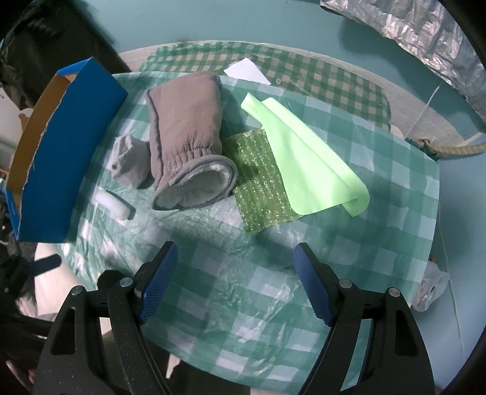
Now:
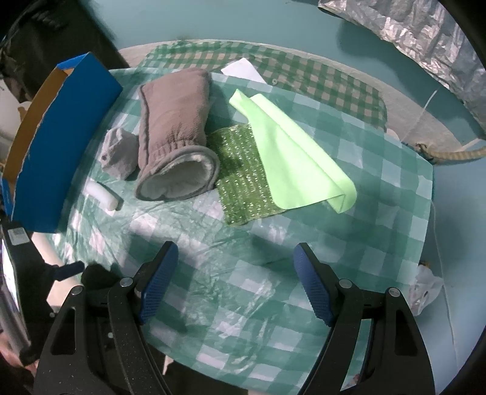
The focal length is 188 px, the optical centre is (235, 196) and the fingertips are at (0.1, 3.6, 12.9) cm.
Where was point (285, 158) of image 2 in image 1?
[300, 164]
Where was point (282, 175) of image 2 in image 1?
[299, 181]
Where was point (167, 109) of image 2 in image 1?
[179, 117]
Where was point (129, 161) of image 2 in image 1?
[140, 170]
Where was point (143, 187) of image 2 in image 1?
[159, 197]
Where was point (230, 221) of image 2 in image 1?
[249, 229]
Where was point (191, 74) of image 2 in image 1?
[200, 79]
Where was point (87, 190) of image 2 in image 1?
[96, 200]
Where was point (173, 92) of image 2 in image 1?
[184, 98]
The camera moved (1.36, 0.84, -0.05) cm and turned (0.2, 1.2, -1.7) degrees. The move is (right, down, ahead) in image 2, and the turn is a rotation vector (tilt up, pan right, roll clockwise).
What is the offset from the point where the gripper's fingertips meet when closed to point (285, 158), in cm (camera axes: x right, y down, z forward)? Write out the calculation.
Match in image 1: (300, 164)
Lens distortion: too large to triangulate
Depth ~ 19.1 cm
Right of the camera ~ 5.3 cm
Down from the camera ~ -4.0 cm
Offset = (right, down, depth) - fingertips = (5.3, -4.0, 19.1) - (0.1, 3.6, 12.9) = (5.2, -7.6, 6.2) cm
Between the fingers? no
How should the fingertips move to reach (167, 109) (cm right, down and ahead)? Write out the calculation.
Match in image 1: (179, 117)
Lens distortion: too large to triangulate
Depth ~ 16.7 cm
Right of the camera ~ -6.9 cm
Down from the camera ~ -8.8 cm
Offset = (right, down, depth) - fingertips = (-6.9, -8.8, 16.7) - (0.1, 3.6, 12.9) = (-7.0, -12.4, 3.8) cm
Between the fingers? no
